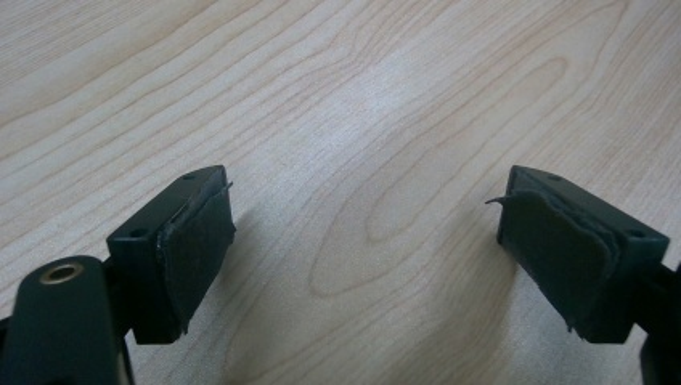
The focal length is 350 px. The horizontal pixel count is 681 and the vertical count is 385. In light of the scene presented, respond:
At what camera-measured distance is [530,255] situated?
80mm

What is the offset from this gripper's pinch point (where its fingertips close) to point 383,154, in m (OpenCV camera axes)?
(0.004, -0.019, 0.002)

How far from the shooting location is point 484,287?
0.095 meters

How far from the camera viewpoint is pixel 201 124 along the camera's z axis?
119mm

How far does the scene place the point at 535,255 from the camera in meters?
0.077

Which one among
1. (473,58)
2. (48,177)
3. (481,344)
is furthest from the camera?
(473,58)

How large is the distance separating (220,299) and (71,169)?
67mm

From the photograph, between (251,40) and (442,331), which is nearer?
(442,331)

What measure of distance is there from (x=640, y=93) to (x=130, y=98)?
0.185 metres

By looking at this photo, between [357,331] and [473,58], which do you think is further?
[473,58]

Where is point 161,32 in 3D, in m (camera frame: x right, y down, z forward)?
(-0.070, -0.063, 0.137)

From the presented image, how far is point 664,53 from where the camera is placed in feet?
0.443

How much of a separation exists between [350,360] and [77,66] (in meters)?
0.141

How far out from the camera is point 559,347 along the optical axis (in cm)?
8.9

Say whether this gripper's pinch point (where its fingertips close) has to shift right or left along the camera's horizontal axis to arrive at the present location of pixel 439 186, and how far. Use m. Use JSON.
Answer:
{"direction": "right", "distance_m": 0.021}

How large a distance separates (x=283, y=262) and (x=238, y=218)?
20 millimetres

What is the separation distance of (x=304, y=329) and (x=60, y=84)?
125mm

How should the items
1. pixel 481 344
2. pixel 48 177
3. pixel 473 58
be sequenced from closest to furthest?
pixel 481 344, pixel 48 177, pixel 473 58

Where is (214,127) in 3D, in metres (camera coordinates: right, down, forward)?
(-0.043, -0.022, 0.119)

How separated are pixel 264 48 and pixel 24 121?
0.087m

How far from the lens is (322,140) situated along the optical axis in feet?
0.383

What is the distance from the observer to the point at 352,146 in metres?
0.116

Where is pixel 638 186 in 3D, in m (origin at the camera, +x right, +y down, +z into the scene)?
(0.095, -0.002, 0.110)

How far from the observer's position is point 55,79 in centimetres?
12.7

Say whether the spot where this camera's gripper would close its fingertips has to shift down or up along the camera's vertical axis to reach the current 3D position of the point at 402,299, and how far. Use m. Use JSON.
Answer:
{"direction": "down", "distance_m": 0.022}

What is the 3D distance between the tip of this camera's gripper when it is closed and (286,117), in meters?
0.044

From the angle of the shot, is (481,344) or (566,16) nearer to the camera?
(481,344)
